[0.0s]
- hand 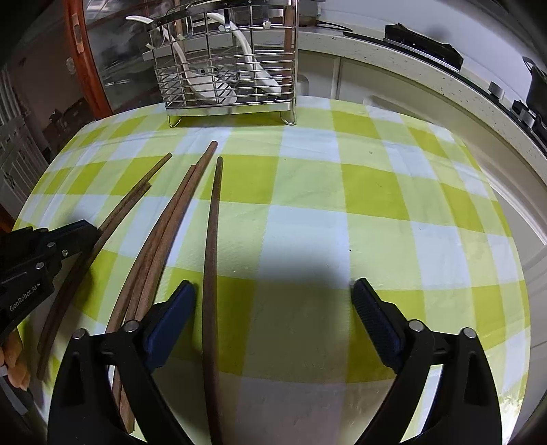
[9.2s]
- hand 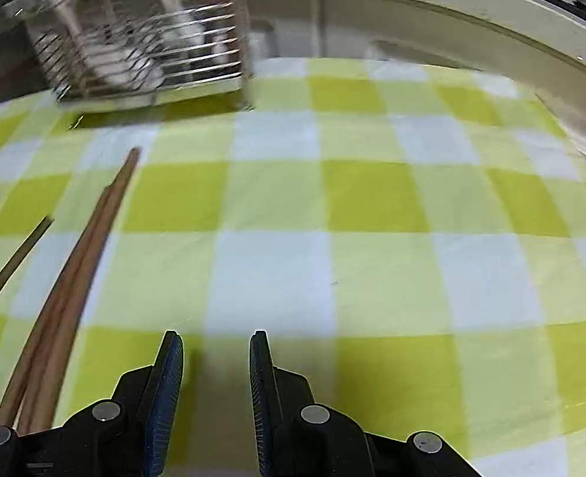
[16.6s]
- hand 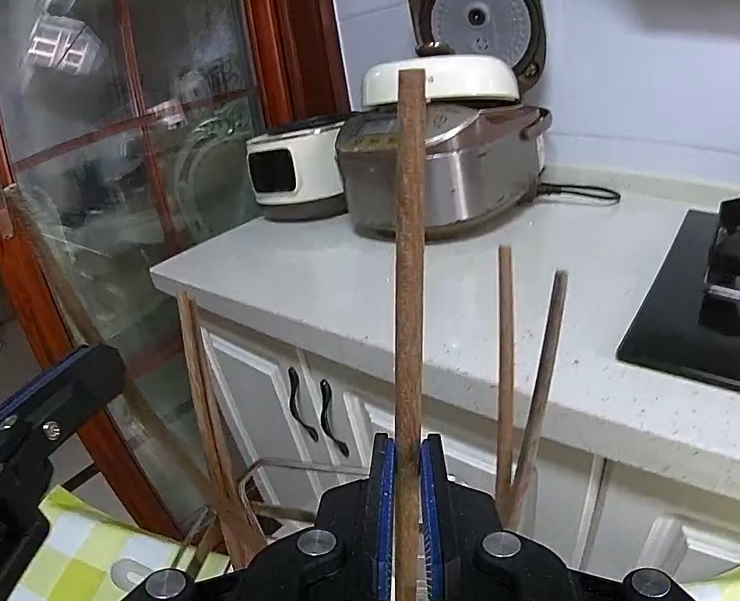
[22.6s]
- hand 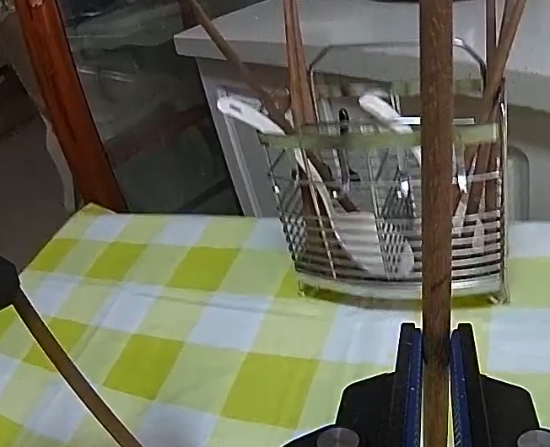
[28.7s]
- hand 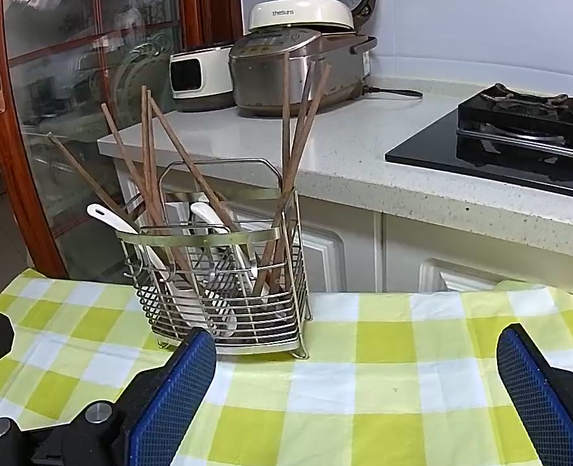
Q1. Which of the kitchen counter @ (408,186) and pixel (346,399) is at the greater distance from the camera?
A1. kitchen counter @ (408,186)

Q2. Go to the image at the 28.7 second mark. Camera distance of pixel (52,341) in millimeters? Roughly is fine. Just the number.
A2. 415

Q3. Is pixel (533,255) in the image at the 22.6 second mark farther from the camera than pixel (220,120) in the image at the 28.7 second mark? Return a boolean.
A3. False

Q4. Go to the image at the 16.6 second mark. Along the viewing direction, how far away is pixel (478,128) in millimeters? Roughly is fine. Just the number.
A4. 587

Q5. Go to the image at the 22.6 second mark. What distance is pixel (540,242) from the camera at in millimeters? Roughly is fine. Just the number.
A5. 380

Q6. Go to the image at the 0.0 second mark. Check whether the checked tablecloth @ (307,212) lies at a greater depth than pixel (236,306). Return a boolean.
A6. True

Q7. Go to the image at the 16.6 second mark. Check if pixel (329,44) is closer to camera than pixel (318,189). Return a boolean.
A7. False

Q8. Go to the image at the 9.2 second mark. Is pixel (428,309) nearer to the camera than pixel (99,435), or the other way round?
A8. pixel (99,435)

